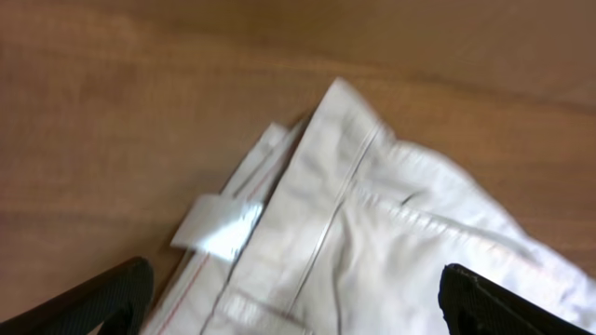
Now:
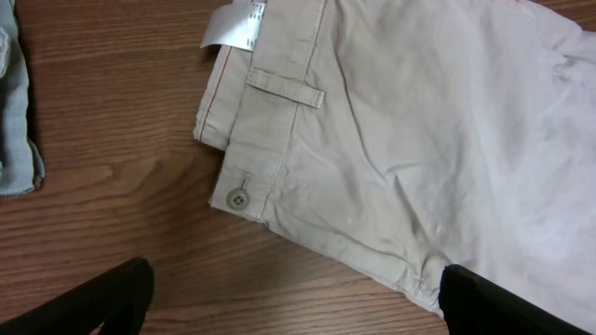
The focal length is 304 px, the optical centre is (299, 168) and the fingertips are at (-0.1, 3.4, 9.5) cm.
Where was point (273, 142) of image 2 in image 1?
out of view
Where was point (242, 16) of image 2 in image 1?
[232, 217]
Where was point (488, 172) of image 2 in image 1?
out of view
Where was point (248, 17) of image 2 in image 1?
[239, 219]
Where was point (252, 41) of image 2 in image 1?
[238, 250]
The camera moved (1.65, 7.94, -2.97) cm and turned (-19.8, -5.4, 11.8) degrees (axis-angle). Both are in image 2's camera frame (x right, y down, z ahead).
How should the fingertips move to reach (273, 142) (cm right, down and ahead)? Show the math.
Match in image 1: out of view, so can't triangulate
Depth ≈ 24.5 cm
Right of the camera = (x - centre x) * depth / focal length = (273 - 299) * 24.5 / 304 = -2.1 cm
Down from the camera = (y - centre y) * depth / focal length = (142 - 168) * 24.5 / 304 = -2.1 cm
From the fingertips = (right, down, depth) - fingertips = (-2.1, -2.1, 24.5) - (-0.1, 3.4, 9.5) = (-2.0, -5.5, 15.0) cm
Would closing now pinch that exact spot? no
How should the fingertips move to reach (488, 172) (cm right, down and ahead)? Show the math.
Match in image 1: out of view, so can't triangulate
Depth ≈ 26.3 cm
Right of the camera ≈ 16.6 cm
Down from the camera ≈ 0.4 cm
From the fingertips = (right, down, depth) - fingertips = (16.6, 0.4, 26.3) - (-0.1, 3.4, 9.5) = (16.7, -3.0, 16.8) cm
Would closing now pinch that exact spot? no
